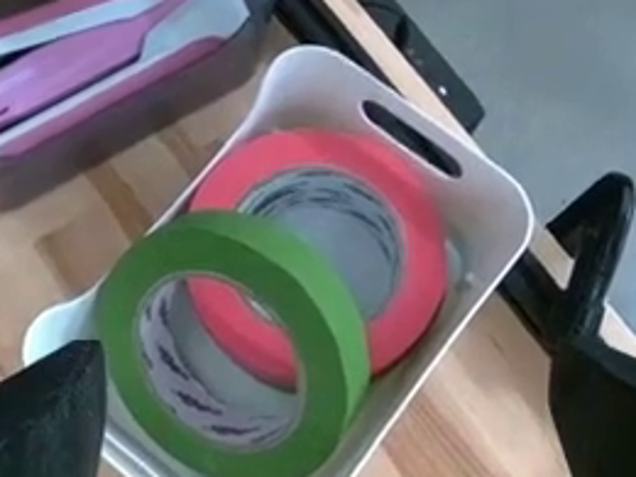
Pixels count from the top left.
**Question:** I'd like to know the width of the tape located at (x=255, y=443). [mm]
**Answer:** 117 millimeters.

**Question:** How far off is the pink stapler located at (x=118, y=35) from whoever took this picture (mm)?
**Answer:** 415 millimeters.

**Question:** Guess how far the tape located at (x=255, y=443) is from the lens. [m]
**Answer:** 0.345 meters.

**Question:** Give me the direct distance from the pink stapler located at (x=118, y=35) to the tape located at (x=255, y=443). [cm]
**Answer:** 22.0 centimeters.

